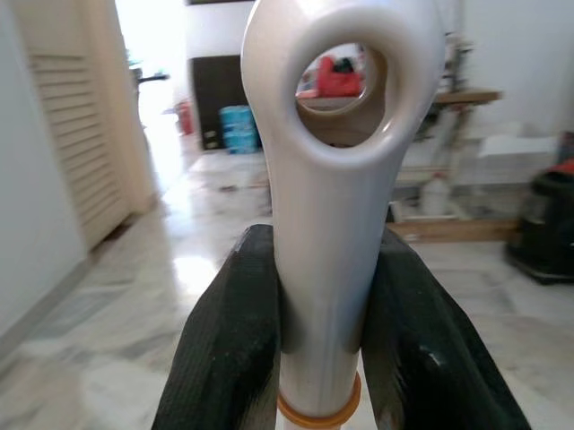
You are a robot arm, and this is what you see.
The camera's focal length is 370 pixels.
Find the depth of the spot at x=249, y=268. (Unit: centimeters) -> 6.9 cm from the camera.
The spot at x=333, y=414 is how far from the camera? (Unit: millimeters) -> Close to 97 mm.
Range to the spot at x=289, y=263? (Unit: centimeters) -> Approximately 6.8 cm.
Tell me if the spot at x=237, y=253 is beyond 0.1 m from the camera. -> no
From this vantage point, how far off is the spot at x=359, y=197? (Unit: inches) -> I'd estimate 2.4 in.
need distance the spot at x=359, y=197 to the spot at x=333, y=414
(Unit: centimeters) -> That's roughly 6.7 cm.
